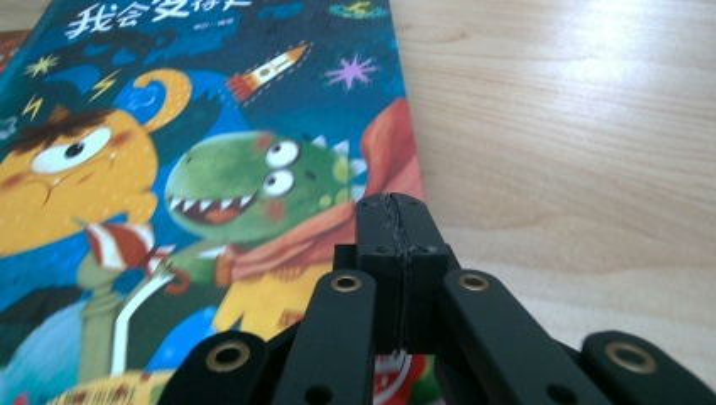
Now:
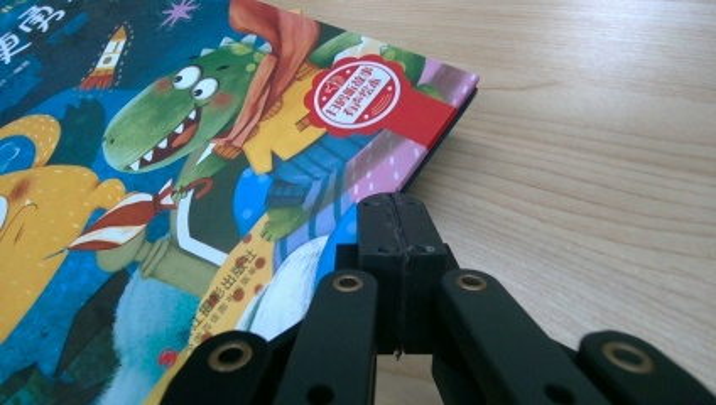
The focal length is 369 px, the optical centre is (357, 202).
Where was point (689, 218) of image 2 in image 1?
[706, 149]
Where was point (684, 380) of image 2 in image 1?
on the gripper
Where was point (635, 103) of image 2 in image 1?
[657, 70]
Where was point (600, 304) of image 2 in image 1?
[640, 207]
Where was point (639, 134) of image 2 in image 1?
[661, 91]
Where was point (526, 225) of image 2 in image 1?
[576, 154]
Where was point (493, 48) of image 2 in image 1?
[538, 29]
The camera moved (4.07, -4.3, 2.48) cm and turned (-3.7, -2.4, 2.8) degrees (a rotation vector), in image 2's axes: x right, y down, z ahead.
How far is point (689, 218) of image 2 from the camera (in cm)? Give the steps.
In image 1: (706, 149)
Lens distortion: small
With the camera's turn undone = (706, 149) rotated by (3.7, 2.4, -2.8) degrees = (738, 103)
Parallax in y = 103 - 218 = -115 px
Pixels from centre = 103 - 202 = -99 px
Depth = (focal length · move down - pixels from centre · move ahead) / parallax = (369 · (-4.3) - (-99) · 2.48) / (-115) = (-1586.7 - (-245.52)) / (-115) = -1341.18 / (-115) = 11.7 cm
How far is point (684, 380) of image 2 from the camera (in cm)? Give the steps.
In image 1: it moves with the camera, so can't triangulate
Depth ≈ 5.0 cm
